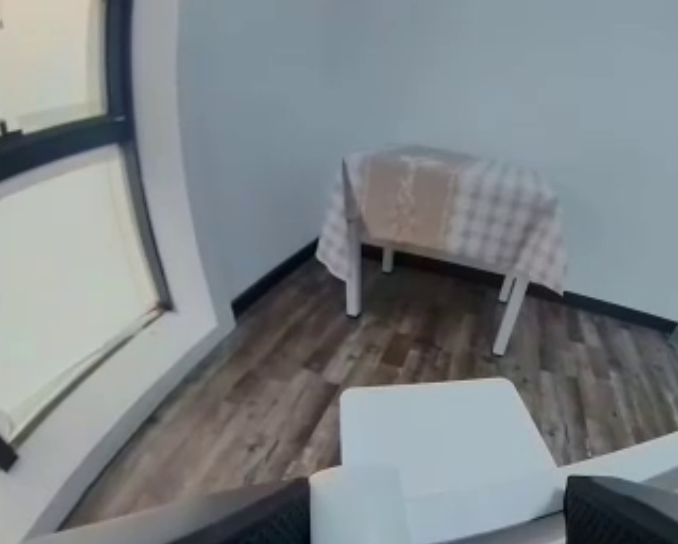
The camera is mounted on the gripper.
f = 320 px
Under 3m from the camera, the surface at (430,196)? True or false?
True
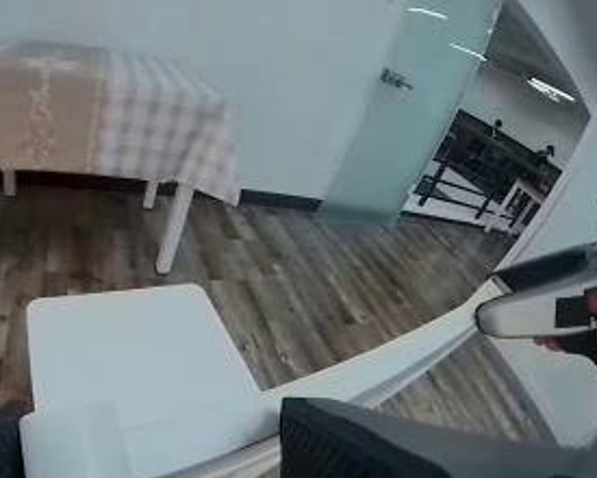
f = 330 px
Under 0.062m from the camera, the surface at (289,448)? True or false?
False
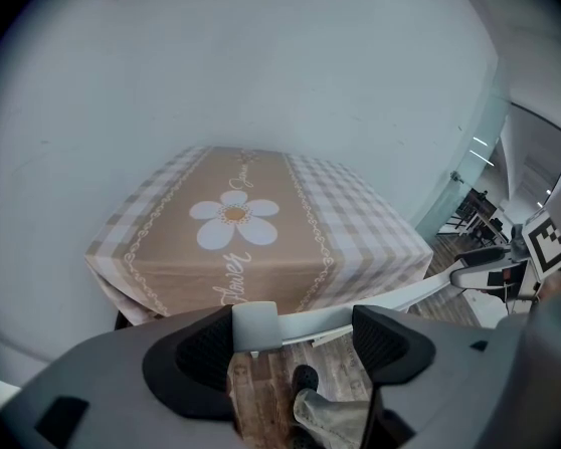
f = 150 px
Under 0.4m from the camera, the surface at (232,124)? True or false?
False
